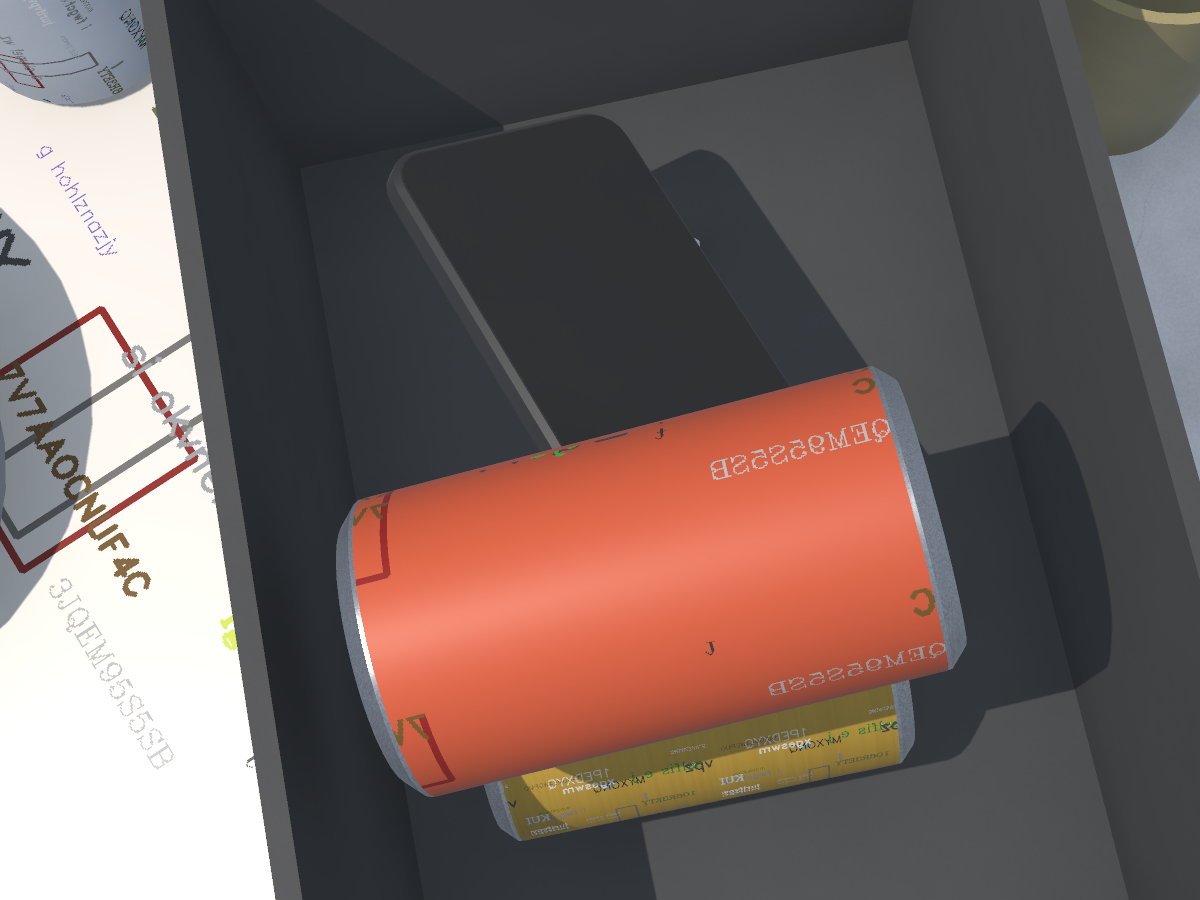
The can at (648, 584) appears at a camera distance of 41.3 centimetres.
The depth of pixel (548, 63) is 60.2 centimetres.
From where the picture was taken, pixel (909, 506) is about 40.9 centimetres away.
